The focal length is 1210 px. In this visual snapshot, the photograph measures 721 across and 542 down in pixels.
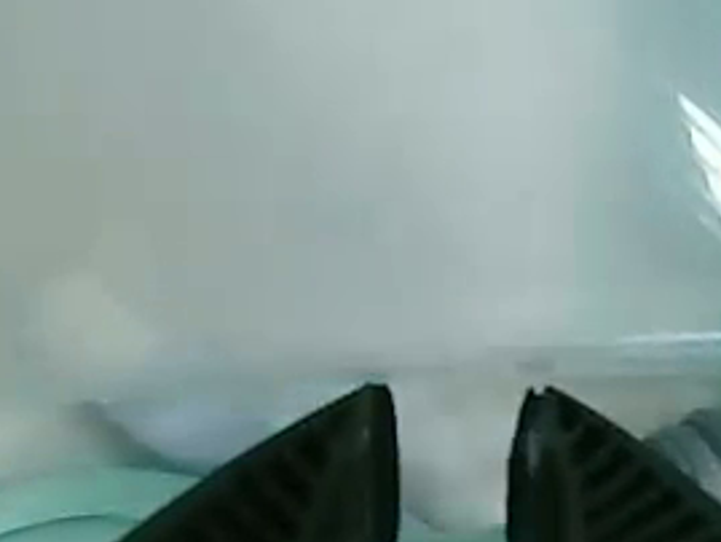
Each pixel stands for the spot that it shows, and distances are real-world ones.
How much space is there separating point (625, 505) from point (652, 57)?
6.4 centimetres

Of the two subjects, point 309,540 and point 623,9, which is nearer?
point 309,540

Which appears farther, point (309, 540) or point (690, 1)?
point (690, 1)

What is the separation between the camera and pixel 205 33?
0.149 meters

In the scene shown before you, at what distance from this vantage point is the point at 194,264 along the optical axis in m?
0.153

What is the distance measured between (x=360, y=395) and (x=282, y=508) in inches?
0.72

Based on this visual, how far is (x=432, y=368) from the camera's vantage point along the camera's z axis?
0.507 ft

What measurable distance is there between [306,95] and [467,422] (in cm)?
4.6

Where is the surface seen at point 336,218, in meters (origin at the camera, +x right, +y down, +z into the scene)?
(-0.003, -0.007, 0.152)

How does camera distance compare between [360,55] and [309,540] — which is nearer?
[309,540]

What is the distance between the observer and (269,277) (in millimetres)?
153

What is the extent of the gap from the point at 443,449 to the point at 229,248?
0.123 feet

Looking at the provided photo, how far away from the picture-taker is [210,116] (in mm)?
150

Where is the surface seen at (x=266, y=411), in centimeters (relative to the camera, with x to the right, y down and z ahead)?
(-1.2, 1.7, 15.2)

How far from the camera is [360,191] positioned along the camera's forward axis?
5.96 inches

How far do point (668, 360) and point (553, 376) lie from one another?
0.015 m

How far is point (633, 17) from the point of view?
14.8 cm

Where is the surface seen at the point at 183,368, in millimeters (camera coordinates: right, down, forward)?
(-22, 12, 154)

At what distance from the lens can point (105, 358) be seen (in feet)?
0.505

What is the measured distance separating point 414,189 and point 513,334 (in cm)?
2.3

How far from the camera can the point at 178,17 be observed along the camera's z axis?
149 mm
